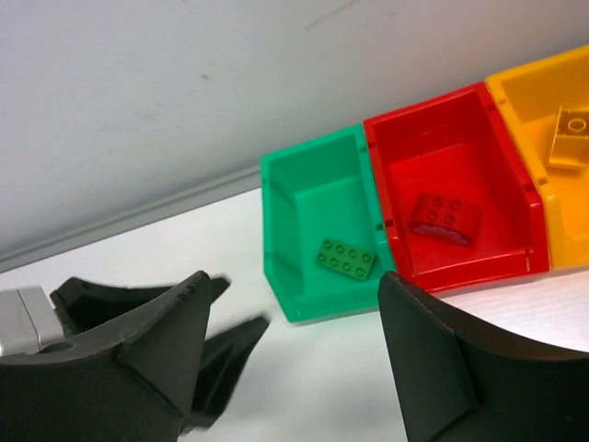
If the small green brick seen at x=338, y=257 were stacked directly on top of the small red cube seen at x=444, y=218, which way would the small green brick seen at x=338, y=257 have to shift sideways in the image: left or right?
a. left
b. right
b
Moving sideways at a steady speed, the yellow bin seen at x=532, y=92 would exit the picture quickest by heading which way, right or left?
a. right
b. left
a
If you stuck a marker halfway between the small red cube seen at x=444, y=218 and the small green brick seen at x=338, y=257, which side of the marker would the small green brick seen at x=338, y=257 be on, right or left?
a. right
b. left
b
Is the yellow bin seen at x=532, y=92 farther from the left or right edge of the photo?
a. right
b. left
b
